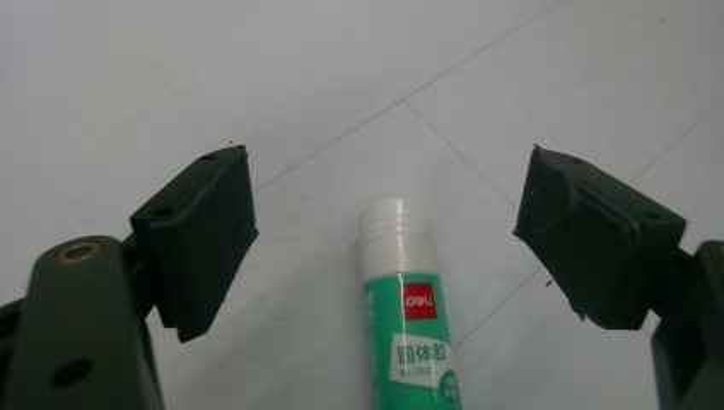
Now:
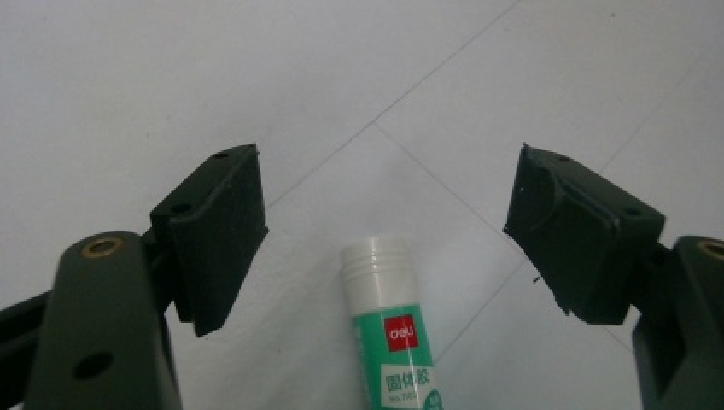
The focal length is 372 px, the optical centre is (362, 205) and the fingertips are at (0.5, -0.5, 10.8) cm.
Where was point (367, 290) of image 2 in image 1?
[385, 252]
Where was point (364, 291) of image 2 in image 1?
[382, 253]
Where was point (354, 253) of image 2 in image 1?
[374, 214]
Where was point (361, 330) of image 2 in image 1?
[373, 297]
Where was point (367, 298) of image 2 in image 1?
[385, 260]
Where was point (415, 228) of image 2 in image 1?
[441, 206]
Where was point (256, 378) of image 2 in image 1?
[253, 345]
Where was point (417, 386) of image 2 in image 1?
[432, 362]
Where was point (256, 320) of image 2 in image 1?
[260, 283]
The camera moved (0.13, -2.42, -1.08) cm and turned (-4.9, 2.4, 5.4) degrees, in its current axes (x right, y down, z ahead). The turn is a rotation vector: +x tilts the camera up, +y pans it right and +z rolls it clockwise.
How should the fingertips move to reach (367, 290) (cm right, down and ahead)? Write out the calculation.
Same point in image 1: (385, 252)
Lens distortion: small
Corrected for the turn = (385, 252) rotated by (4.9, -2.4, -5.4) degrees = (372, 218)
Disparity in y = 218 - 290 = -72 px
Pixels from centre = 218 - 205 = 13 px
Depth = (focal length × move down - pixels from centre × move ahead) / disparity = (372 × (-2.42) - 13 × (-1.08)) / (-72) = (-900.24 - (-14.04)) / (-72) = -886.2 / (-72) = 12.3 cm
Right of the camera = (x - centre x) × depth / focal length = (367 - 362) × 12.3 / 372 = 0.2 cm
Down from the camera = (y - centre y) × depth / focal length = (290 - 205) × 12.3 / 372 = 2.8 cm
From the fingertips = (right, down, depth) - fingertips = (0.2, 2.8, 12.3) - (0.5, -0.5, 10.8) = (-0.3, 3.3, 1.5) cm
Between the fingers? no
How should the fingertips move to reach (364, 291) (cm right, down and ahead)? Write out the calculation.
Same point in image 1: (382, 253)
Lens distortion: small
Corrected for the turn = (382, 253) rotated by (4.9, -2.4, -5.4) degrees = (369, 220)
Disparity in y = 220 - 291 = -71 px
Pixels from centre = 220 - 205 = 15 px
Depth = (focal length × move down - pixels from centre × move ahead) / disparity = (372 × (-2.42) - 15 × (-1.08)) / (-71) = (-900.24 - (-16.2)) / (-71) = -884.04 / (-71) = 12.5 cm
Right of the camera = (x - centre x) × depth / focal length = (364 - 362) × 12.5 / 372 = 0.1 cm
Down from the camera = (y - centre y) × depth / focal length = (291 - 205) × 12.5 / 372 = 2.9 cm
From the fingertips = (right, down, depth) - fingertips = (0.1, 2.9, 12.5) - (0.5, -0.5, 10.8) = (-0.4, 3.4, 1.7) cm
Between the fingers? no
